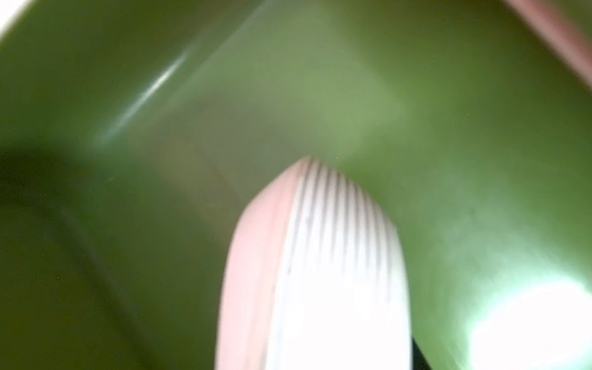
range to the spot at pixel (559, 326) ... 11 cm
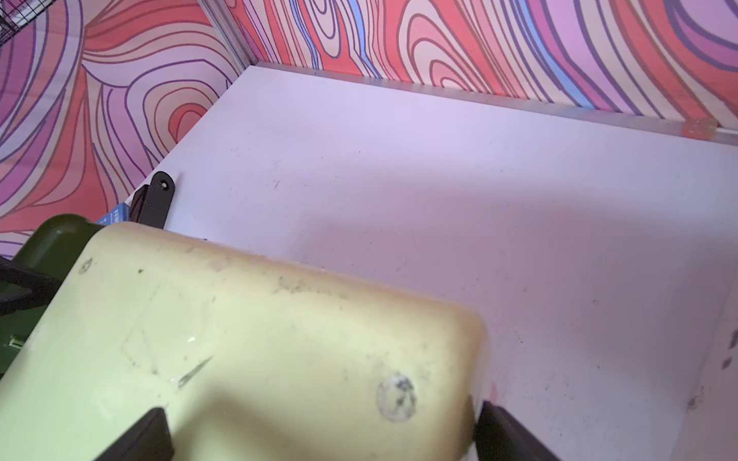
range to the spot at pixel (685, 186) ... 33 cm
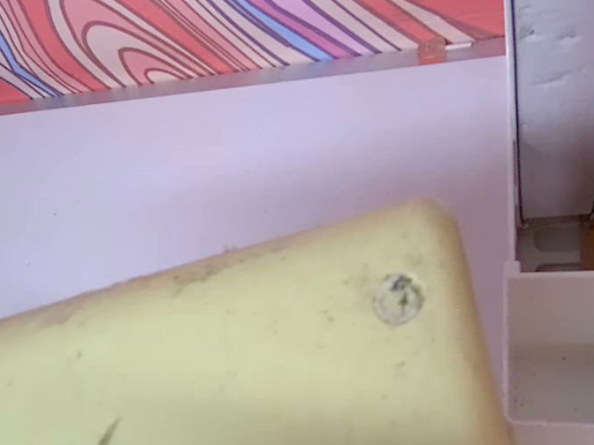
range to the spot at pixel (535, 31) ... 25 cm
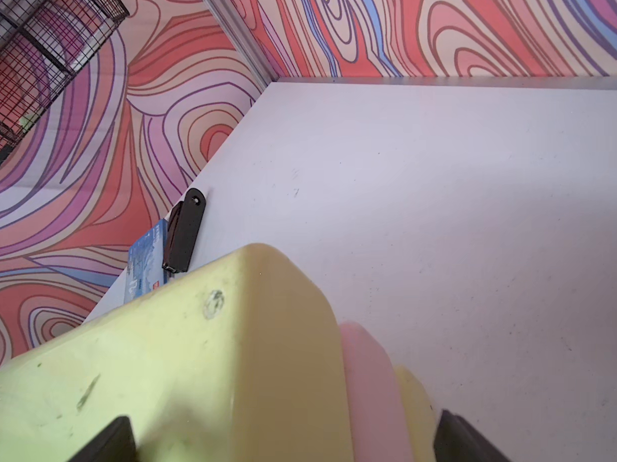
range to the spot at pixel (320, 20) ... 58 cm
